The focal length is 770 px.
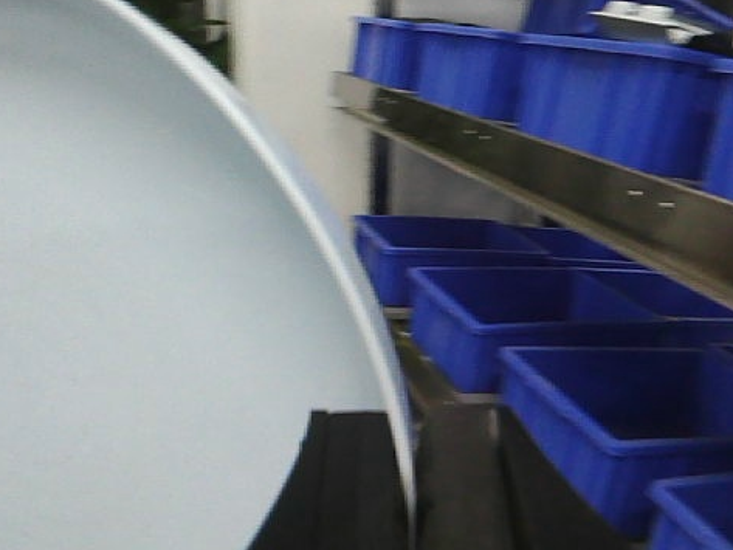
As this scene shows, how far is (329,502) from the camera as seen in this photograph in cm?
9.1

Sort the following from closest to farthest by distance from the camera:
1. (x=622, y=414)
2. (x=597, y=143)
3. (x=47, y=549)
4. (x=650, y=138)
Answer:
(x=47, y=549) < (x=650, y=138) < (x=597, y=143) < (x=622, y=414)

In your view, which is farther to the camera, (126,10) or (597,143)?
(597,143)

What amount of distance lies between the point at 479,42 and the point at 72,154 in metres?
1.35

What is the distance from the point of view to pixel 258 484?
0.517 feet

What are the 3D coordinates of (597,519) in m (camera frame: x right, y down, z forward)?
(0.025, 0.026, 0.085)

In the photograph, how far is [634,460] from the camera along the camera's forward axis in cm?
120.8

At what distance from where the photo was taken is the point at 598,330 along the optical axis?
1.70 meters

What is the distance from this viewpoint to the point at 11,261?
0.533 ft

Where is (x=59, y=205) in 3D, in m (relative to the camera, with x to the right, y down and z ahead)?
(-0.060, -0.014, 0.157)

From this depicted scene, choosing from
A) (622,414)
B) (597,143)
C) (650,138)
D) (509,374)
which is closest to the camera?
(650,138)

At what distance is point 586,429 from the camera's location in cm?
123.0

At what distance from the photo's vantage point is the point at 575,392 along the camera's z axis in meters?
1.56

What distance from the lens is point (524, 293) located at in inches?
79.15

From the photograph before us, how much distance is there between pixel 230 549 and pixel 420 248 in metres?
2.08

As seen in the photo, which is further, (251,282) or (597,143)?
(597,143)

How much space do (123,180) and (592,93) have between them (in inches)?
41.99

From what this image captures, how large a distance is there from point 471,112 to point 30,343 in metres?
1.36

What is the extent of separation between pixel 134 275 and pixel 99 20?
4.7cm

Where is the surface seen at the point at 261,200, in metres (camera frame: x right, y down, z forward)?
(-0.019, -0.013, 0.141)

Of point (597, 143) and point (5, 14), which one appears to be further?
point (597, 143)

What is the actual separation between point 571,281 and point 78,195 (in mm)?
1983

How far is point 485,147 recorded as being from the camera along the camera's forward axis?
1.40 meters
